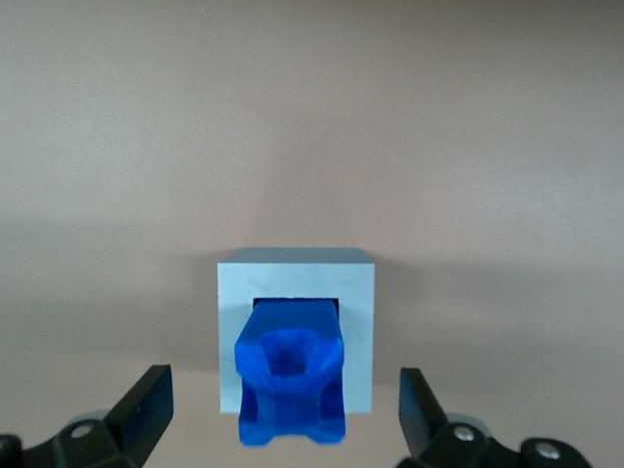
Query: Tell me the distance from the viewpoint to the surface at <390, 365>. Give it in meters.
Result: Approximately 0.306 metres
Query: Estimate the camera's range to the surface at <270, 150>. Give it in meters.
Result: Approximately 0.289 metres
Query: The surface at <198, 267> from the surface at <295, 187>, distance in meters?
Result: Approximately 0.096 metres
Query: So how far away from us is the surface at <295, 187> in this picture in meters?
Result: Approximately 0.292 metres
